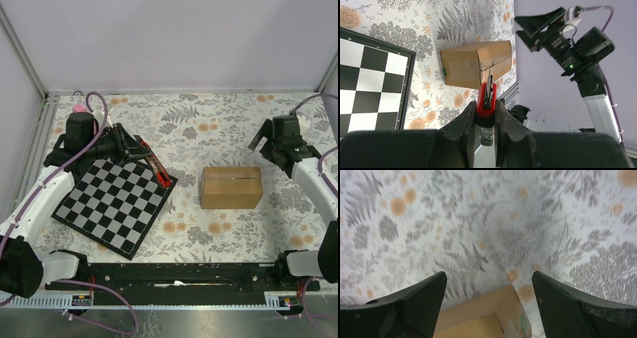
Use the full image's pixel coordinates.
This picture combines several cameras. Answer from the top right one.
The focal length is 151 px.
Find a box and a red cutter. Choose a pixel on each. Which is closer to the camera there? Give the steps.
Box: at (476, 64), depth ~ 33.6 cm
Red cutter: at (486, 96), depth ~ 12.3 cm
Comparison: 12.3 < 33.6
Closer: red cutter
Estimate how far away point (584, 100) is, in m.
0.41
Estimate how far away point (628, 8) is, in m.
0.57
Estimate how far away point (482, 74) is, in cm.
34.2
